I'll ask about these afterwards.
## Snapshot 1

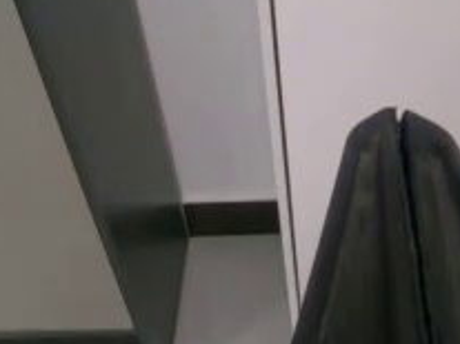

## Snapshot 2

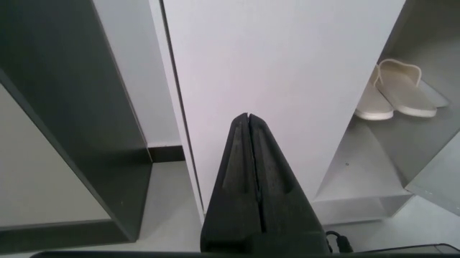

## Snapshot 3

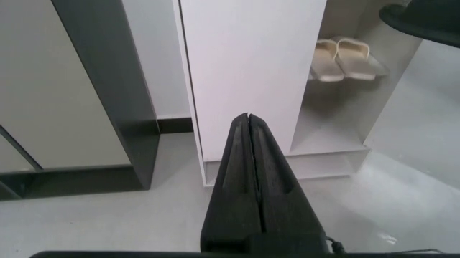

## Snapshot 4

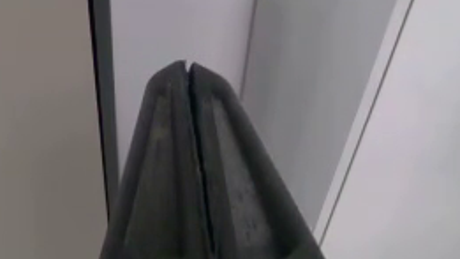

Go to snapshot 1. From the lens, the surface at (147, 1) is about 1.021 m away.
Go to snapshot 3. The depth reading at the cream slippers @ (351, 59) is 0.685 m.
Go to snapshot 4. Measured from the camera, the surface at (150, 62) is 0.820 m away.
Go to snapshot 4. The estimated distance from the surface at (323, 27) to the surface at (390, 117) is 0.106 m.
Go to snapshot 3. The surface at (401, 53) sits 0.613 m from the camera.
